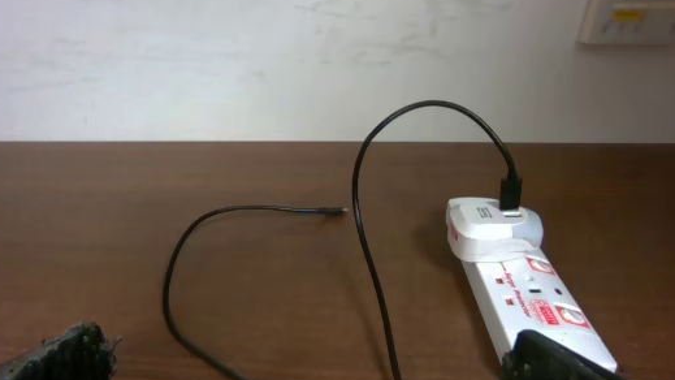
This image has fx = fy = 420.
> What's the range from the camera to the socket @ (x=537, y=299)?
318mm.
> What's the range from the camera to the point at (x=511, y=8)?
549mm.
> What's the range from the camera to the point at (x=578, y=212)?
472mm.
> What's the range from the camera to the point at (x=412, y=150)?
608mm.
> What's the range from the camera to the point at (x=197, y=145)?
617mm.
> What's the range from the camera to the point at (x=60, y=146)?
604mm.
